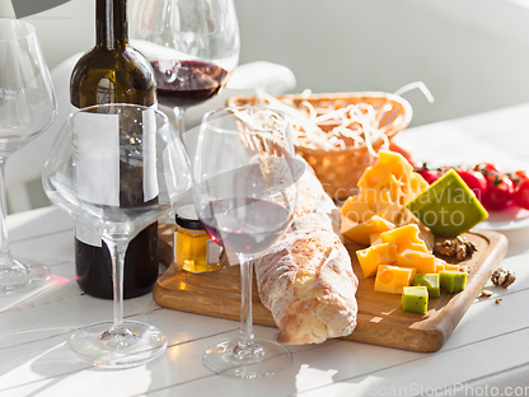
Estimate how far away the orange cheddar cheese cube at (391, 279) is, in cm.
145.6
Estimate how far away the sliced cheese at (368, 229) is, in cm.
154.7
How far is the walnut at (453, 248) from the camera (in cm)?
154.7
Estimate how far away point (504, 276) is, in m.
1.51
